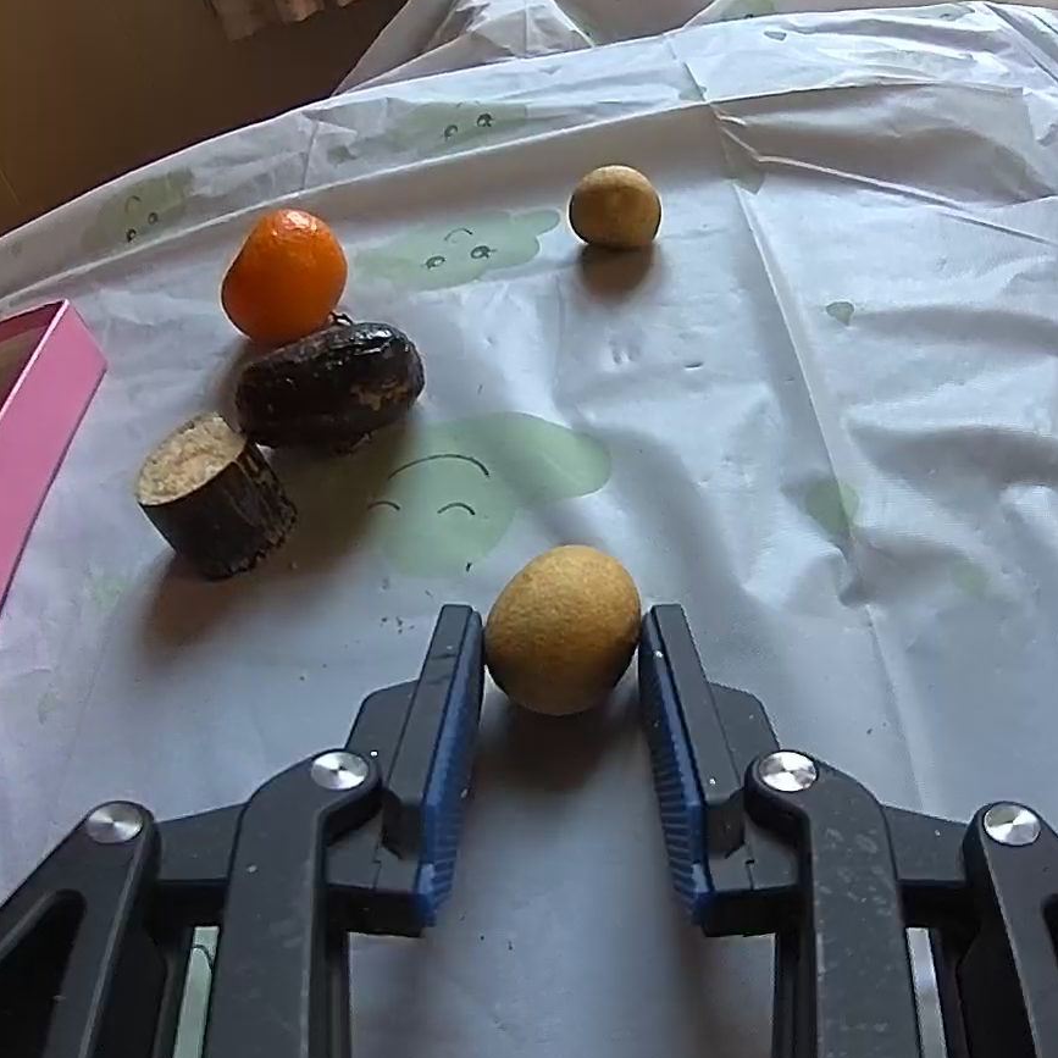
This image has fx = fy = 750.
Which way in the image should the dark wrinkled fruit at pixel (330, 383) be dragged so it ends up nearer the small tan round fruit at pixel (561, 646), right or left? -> right
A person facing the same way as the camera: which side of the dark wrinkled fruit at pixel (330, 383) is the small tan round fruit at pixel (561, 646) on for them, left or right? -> right
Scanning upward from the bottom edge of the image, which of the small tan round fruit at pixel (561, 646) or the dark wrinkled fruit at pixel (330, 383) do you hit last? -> the dark wrinkled fruit
